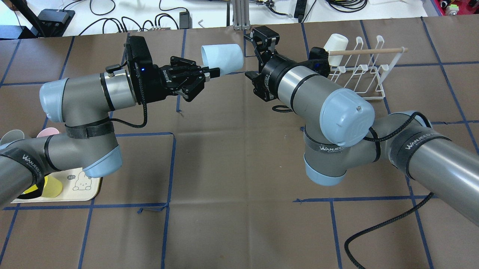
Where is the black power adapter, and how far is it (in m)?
(185, 19), 1.207 m
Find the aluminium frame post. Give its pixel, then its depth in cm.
(241, 21), 103.4 cm
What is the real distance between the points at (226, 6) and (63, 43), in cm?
72.9
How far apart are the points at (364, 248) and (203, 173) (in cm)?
50.8
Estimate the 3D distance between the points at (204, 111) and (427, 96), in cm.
77.4
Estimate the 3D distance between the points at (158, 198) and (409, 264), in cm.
72.7
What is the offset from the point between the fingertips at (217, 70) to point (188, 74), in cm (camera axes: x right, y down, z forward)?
-5.8, 1.9, -4.4
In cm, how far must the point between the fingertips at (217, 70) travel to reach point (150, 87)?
15.5
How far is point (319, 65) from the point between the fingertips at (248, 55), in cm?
17.6
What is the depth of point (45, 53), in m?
1.089
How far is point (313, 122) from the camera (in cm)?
39.9
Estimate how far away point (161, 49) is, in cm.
105.0
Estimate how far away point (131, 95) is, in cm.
49.8
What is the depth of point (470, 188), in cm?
31.2
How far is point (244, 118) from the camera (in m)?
0.905
